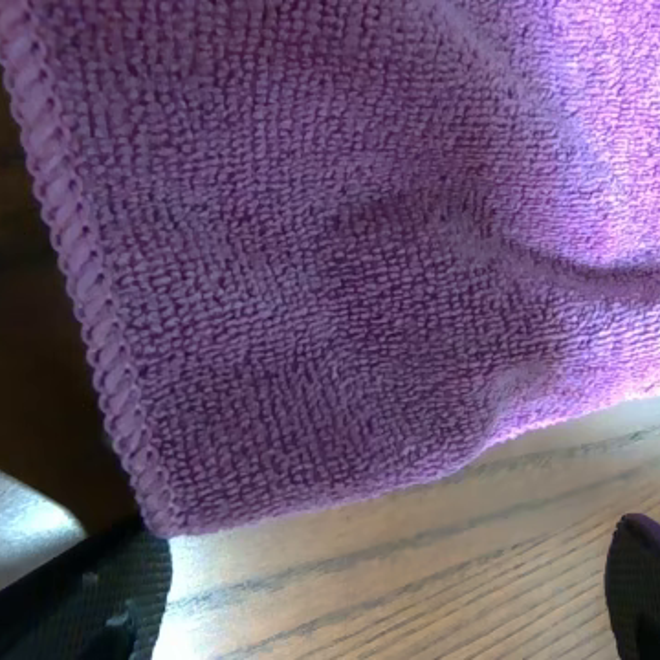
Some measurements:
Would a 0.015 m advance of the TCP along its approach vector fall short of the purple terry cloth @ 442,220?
yes
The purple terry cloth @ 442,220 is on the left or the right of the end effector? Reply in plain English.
Relative to my fingers, the purple terry cloth @ 442,220 is on my right.
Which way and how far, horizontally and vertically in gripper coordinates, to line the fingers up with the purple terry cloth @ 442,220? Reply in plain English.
The in-plane displacement from the gripper axis to the purple terry cloth @ 442,220 amounts to 0.011 m to the right and 0.044 m up.
